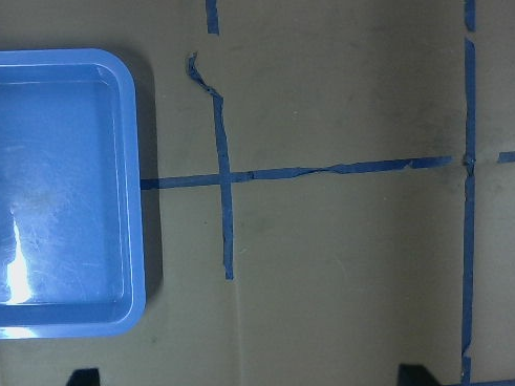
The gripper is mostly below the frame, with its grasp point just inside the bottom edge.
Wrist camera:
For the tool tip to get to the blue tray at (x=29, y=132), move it 18 centimetres left, 10 centimetres up and 31 centimetres forward.
